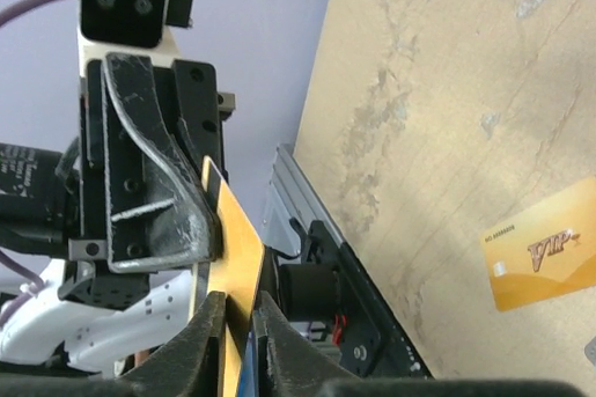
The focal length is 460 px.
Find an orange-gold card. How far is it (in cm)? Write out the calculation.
Position in the image: (544, 252)
Edges: (536, 203), (562, 293)
Size in pixels = √((562 - 536)² + (293 - 203)²) = 94 px
True size ≈ 5.3 cm
Depth = focal length × true size / size in pixels = 460 × 5.3 / 94 = 25.9 cm
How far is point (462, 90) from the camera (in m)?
0.322
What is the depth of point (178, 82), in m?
0.210
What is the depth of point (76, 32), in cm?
55.4
